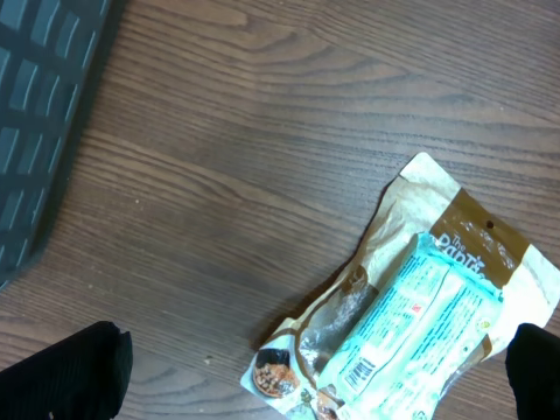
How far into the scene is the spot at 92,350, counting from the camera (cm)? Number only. 8.5
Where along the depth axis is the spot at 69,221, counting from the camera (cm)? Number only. 30.9
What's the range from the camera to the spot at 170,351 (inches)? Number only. 12.3
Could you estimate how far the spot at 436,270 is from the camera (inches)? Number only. 9.8
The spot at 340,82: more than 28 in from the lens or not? No
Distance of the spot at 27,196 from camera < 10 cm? No
